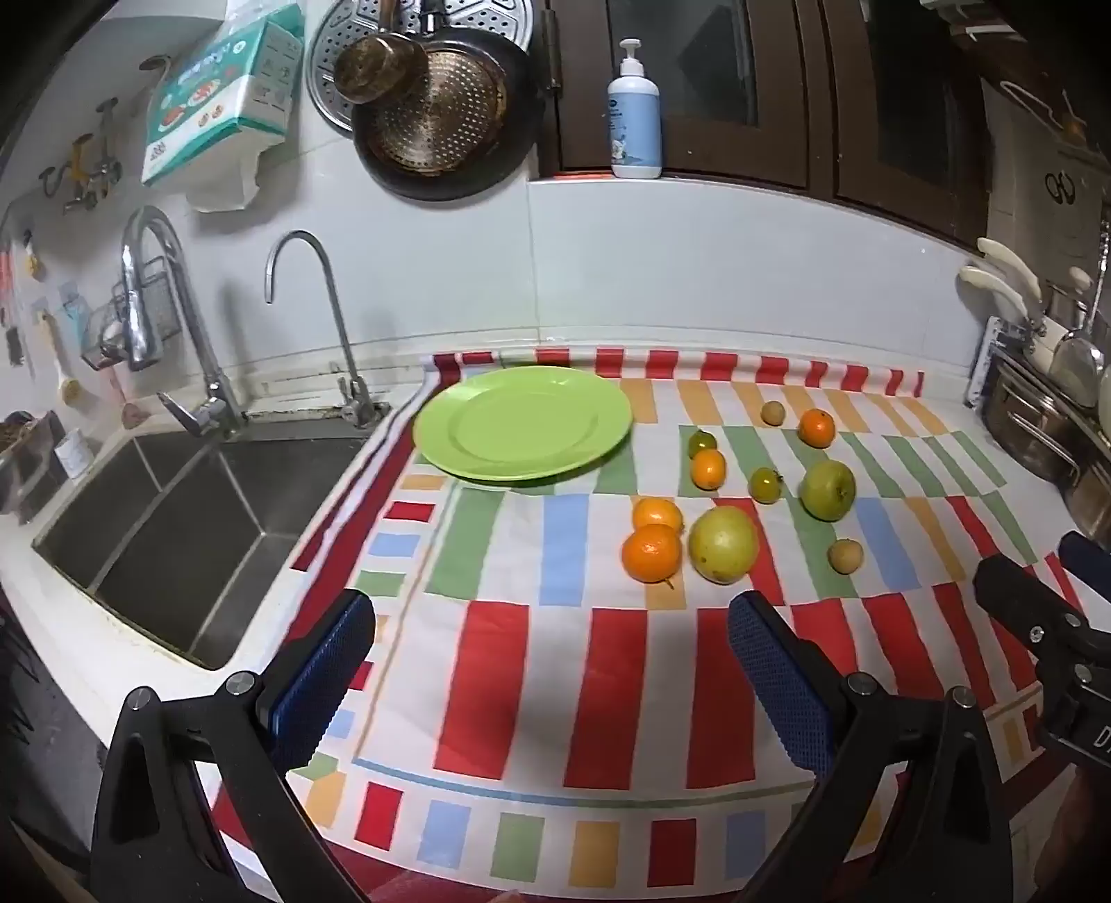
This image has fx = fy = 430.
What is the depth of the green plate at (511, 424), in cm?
43.2
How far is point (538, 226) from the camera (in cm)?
43.9
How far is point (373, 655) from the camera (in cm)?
23.8
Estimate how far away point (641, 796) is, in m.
0.164
